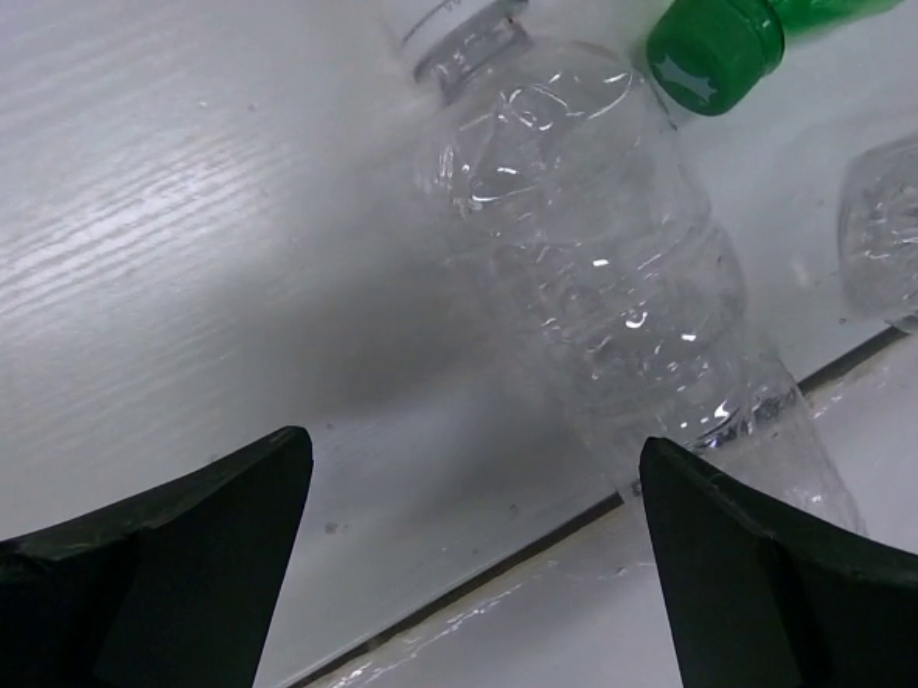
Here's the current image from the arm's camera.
(1) In a top-to-bottom list of what's in the photo, would the green bottle at 712,47 be placed ahead of the colourless plastic bottle at 592,244?
Solution: yes
(2) When the gripper slides sideways to push the green bottle at 712,47, which side of the gripper trails, left or right, from the camera's view?
Solution: left
